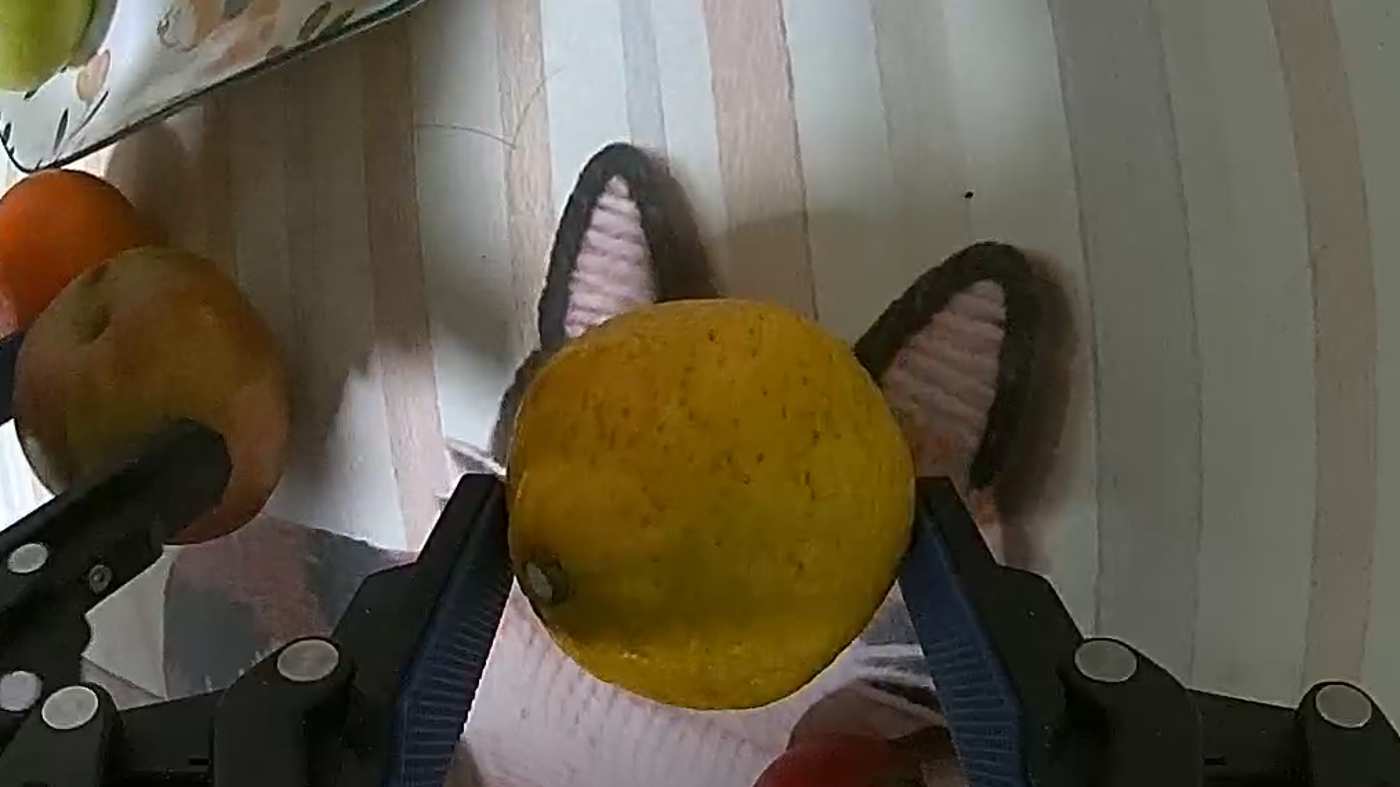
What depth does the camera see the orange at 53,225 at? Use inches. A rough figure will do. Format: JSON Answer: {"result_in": 7}
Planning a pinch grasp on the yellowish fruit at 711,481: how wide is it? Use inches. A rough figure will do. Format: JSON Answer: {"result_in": 2}
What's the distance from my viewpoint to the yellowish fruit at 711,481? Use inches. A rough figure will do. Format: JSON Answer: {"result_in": 4}
